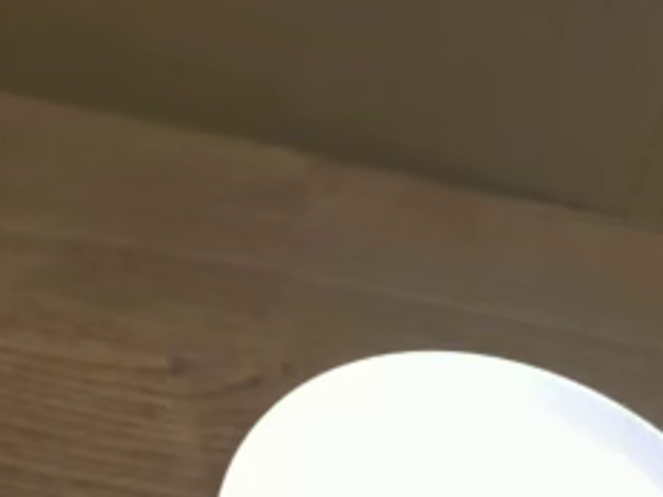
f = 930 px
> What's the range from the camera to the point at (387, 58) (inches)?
Roughly 23.2 in
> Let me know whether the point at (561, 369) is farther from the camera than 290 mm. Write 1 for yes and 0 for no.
1
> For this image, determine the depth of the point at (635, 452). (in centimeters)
Roughly 33.7 cm
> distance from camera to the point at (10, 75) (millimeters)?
Roughly 638 mm
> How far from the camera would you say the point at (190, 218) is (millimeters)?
Roughly 515 mm
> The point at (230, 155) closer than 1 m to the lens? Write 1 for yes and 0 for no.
1
